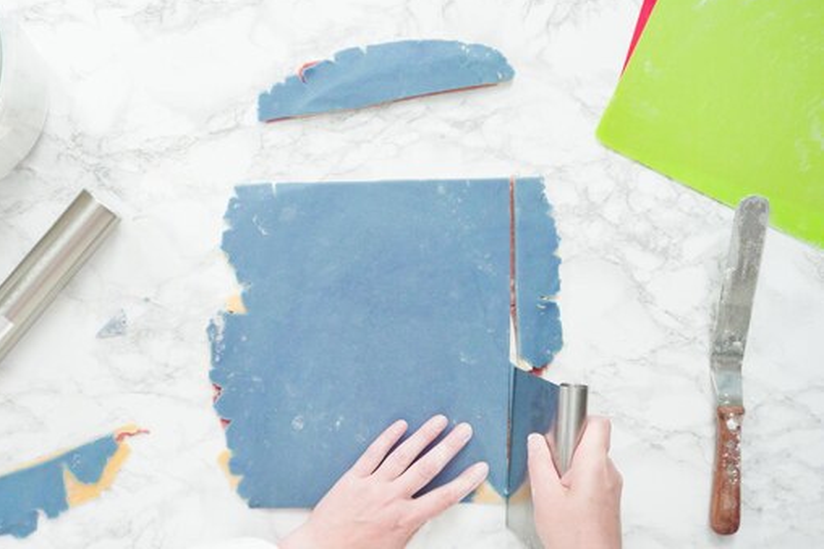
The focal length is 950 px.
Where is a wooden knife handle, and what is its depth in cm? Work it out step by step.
Pixel: (727, 472)
Edge pixels: (724, 533), (730, 407)
Size in the image = √((730 - 724)² + (533 - 407)²) = 126 px
True size ≈ 11.3 cm
Distance = focal length · true size / size in the image = 950 · 11.3 / 126 = 85.2 cm
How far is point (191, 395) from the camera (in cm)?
88.5
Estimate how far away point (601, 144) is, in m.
0.862
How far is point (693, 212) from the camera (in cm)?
86.0
